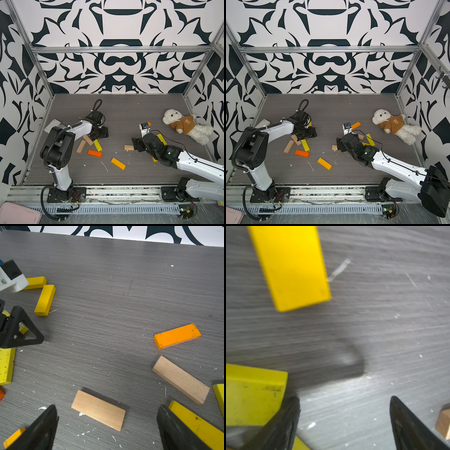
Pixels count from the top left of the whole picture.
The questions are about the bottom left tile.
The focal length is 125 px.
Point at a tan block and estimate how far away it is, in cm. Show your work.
Location: (98, 410)
Opposite edges: (74, 399), (123, 421)
Apparent span = √((123 - 74)² + (421 - 399)²) = 54 px
Actual span ≈ 8.9 cm
Depth = focal length · actual span / apparent span = 125 · 8.9 / 54 = 20.6 cm
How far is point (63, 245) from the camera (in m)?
0.48
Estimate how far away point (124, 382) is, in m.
0.24
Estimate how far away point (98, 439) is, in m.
0.20
